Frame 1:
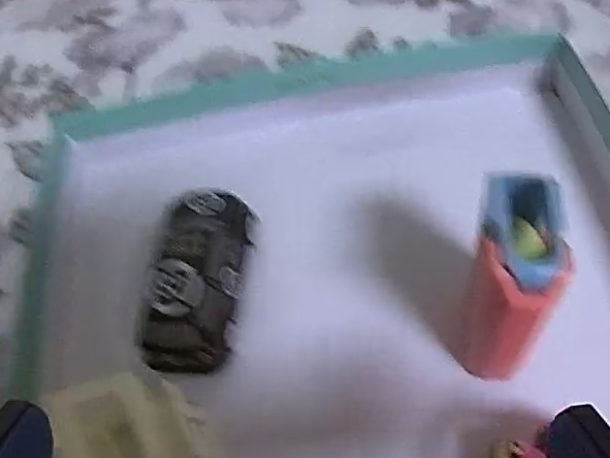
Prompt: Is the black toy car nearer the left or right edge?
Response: left

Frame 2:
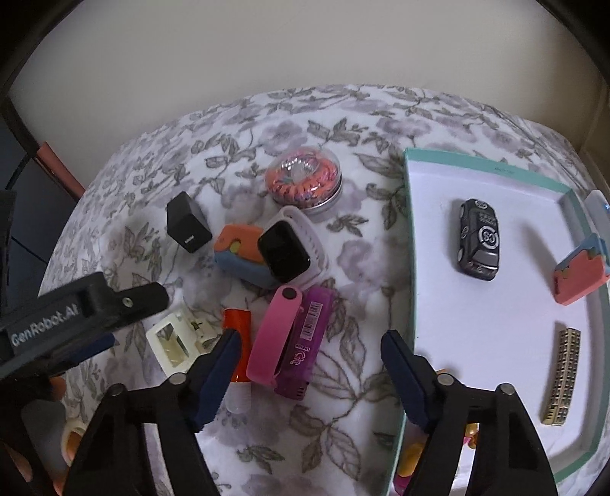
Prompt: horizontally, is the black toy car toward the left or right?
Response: right

